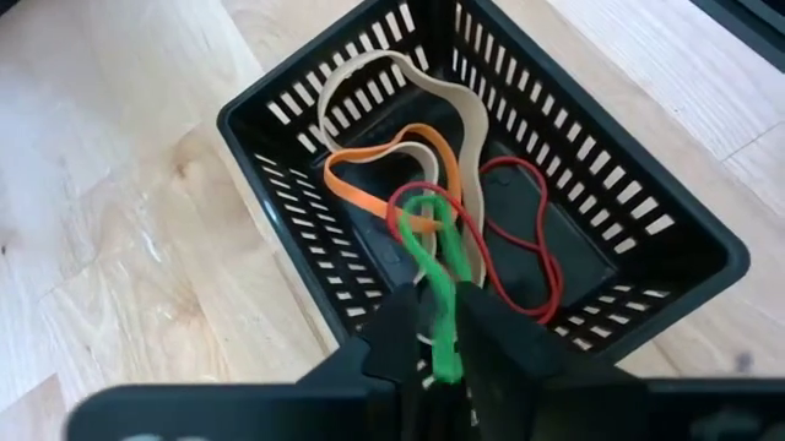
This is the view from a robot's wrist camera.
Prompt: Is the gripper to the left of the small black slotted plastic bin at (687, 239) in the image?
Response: yes

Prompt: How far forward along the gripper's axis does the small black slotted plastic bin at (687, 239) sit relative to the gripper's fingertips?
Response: approximately 1.1 cm

